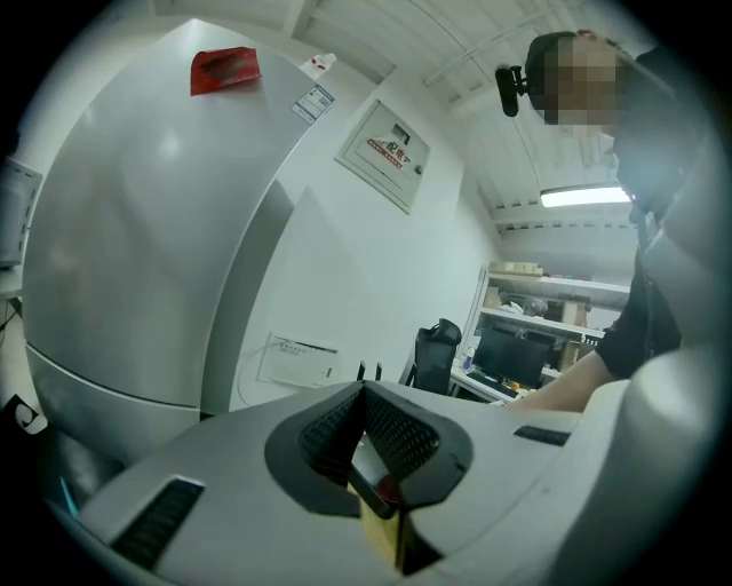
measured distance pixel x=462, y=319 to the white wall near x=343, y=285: 162 cm
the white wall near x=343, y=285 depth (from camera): 76 cm
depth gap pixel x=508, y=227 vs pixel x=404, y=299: 121 cm
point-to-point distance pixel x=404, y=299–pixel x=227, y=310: 84 cm
